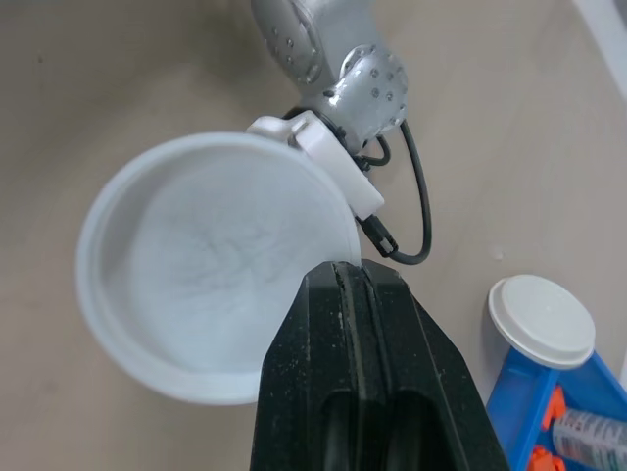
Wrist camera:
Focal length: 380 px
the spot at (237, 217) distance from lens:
108 millimetres
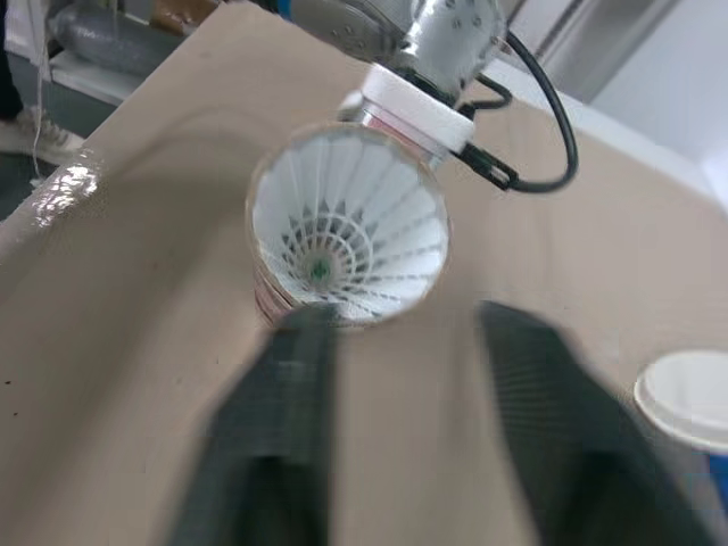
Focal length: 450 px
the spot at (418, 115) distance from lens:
200 millimetres
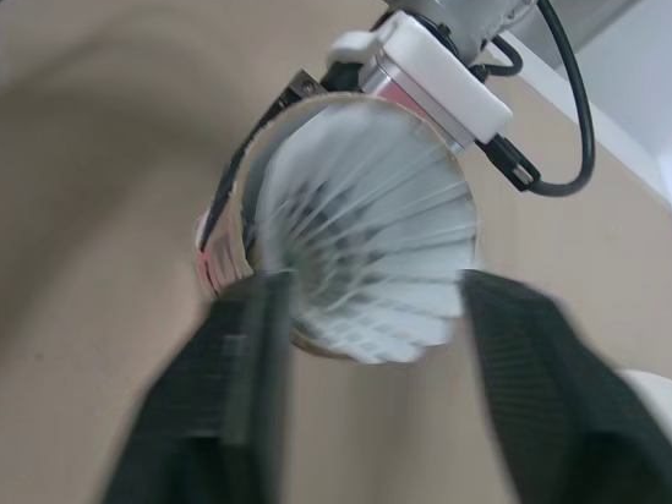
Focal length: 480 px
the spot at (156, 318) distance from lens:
224 millimetres
